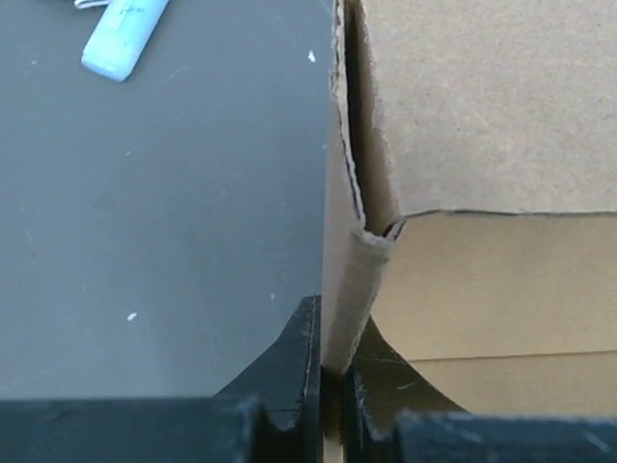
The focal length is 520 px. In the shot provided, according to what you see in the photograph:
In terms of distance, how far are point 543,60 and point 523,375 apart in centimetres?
18.2

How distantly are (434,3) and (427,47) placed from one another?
0.045ft

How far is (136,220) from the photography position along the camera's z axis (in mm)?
246

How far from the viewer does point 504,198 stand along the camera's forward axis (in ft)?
0.228

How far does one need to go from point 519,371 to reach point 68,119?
244mm

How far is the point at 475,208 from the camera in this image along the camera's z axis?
0.068 meters

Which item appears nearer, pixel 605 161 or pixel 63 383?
pixel 605 161

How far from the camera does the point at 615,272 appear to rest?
178 millimetres

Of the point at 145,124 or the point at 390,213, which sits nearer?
the point at 390,213

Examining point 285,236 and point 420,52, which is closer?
point 420,52

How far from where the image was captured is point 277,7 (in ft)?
0.933

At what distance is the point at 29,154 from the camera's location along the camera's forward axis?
0.249 meters

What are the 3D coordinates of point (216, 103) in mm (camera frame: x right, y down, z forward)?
(-46, -65, 266)

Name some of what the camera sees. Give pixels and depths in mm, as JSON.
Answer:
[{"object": "paper box", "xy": [537, 97], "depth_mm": 82}]

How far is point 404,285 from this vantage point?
0.600 feet

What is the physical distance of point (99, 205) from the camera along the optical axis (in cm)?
24.6

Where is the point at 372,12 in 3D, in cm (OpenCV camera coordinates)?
(1.2, -3.9, 9.3)

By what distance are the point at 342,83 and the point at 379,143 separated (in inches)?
0.69
